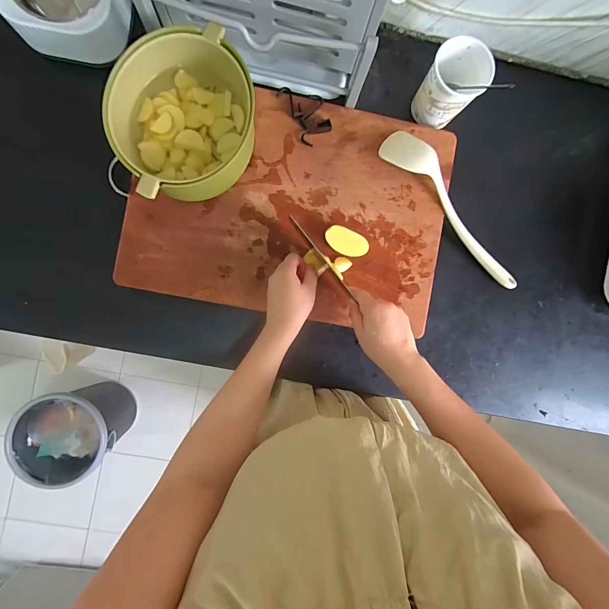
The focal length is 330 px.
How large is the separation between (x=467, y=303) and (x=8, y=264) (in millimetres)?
737

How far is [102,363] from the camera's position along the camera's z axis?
1206 mm

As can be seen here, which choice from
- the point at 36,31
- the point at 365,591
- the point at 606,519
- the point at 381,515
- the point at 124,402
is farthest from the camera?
the point at 124,402

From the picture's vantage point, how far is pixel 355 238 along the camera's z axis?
1.636 ft

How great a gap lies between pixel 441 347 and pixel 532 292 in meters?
0.19

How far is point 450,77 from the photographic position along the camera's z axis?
0.52 m

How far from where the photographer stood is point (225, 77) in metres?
0.46

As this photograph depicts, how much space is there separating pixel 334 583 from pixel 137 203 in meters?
0.52

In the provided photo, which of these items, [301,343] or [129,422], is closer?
[301,343]

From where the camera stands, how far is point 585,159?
576 millimetres

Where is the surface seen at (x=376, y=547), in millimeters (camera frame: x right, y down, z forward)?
(45, 151, 206)

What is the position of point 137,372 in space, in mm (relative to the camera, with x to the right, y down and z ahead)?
(-637, 258, 1259)

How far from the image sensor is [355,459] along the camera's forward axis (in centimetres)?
26.3

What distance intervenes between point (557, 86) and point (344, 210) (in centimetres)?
45.3

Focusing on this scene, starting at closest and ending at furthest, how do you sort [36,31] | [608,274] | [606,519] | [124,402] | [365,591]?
[365,591], [36,31], [608,274], [606,519], [124,402]

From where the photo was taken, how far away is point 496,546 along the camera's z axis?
0.712 ft

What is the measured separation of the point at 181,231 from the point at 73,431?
0.82 metres

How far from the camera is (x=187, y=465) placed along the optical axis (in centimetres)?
31.9

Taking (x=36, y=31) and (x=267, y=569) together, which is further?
(x=36, y=31)

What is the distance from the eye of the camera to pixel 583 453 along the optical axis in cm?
93.4

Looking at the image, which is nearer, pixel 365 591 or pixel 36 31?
pixel 365 591

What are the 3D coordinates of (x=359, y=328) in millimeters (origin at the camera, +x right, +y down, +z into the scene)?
(73, 32, 440)

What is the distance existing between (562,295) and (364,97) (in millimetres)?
488
